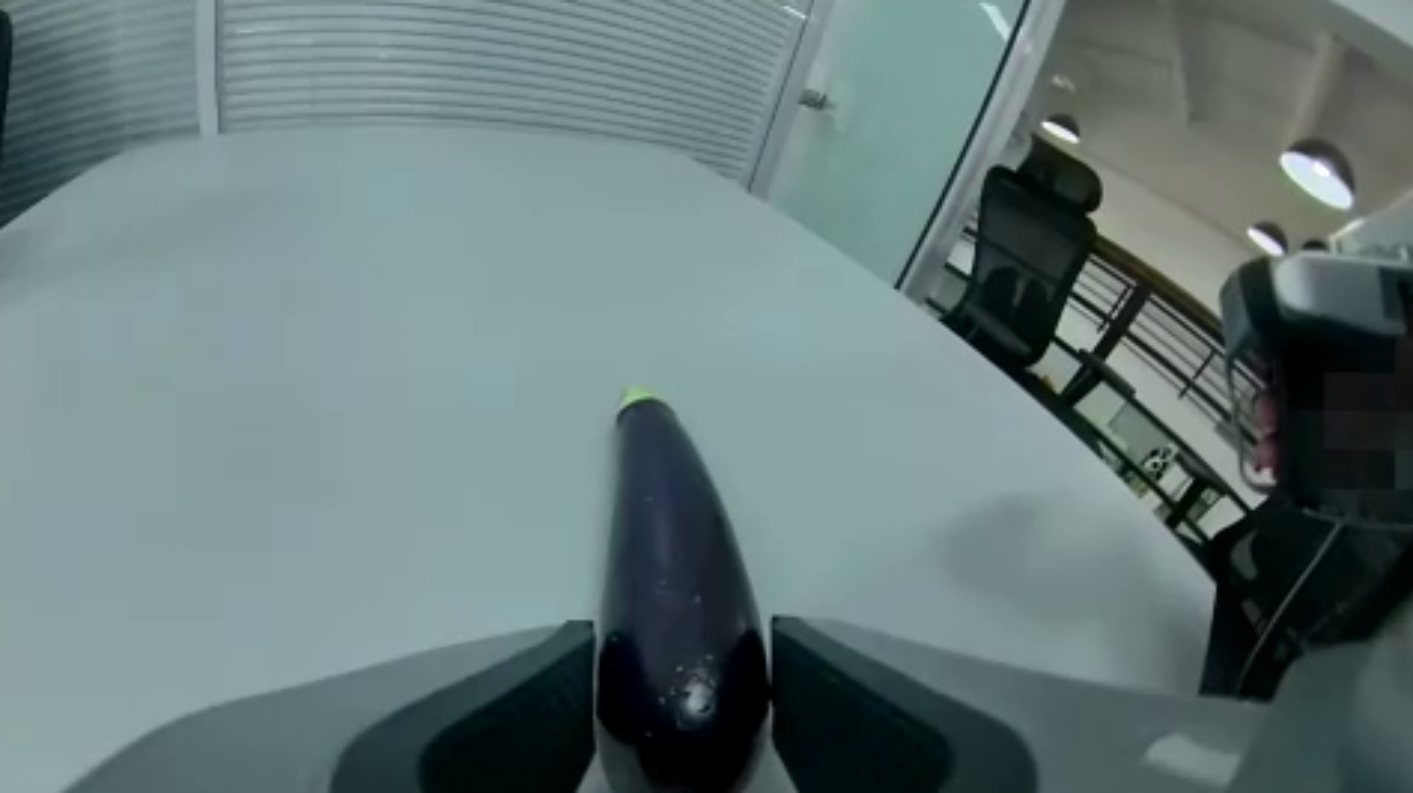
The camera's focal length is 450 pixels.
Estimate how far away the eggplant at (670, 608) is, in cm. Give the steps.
Actual size ≈ 3.7 cm
Edges: (600, 608), (755, 608)
Size in the image = 755 - 600 = 155 px
Distance from the camera = focal length * actual size / size in the image = 450 * 3.7 / 155 = 10.7 cm
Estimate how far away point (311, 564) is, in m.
0.122
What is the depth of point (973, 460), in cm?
26.6
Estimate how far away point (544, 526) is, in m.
0.160
